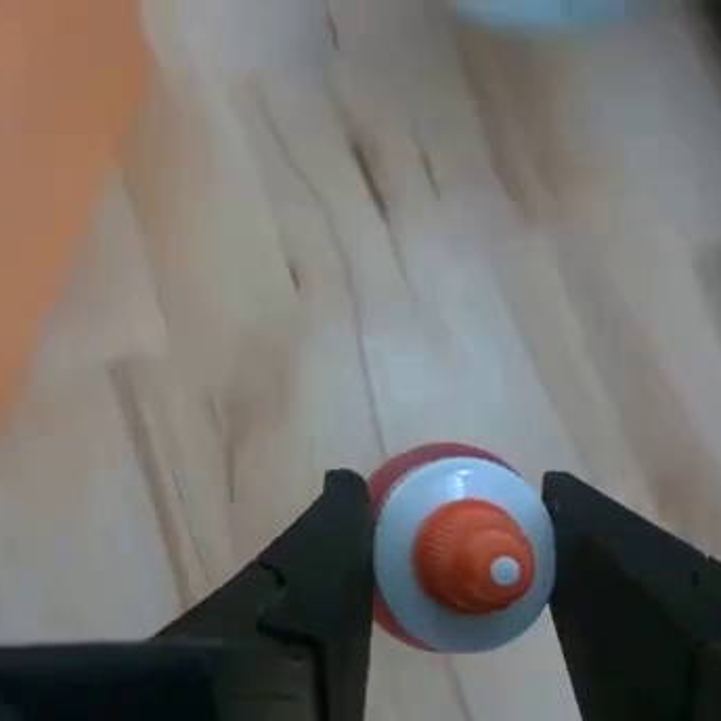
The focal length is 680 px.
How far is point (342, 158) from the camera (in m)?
0.237
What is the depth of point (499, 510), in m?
0.090
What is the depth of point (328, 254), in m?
0.230
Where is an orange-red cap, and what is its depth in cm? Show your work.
Position in the image: (470, 545)
Endpoints: (430, 516), (515, 601)
Apparent span = sqrt((515 - 430)^2 + (601 - 516)^2) = 120 px
True span: about 1.5 cm
Distance from the camera = focal length * true span / apparent span = 680 * 1.5 / 120 = 8.5 cm
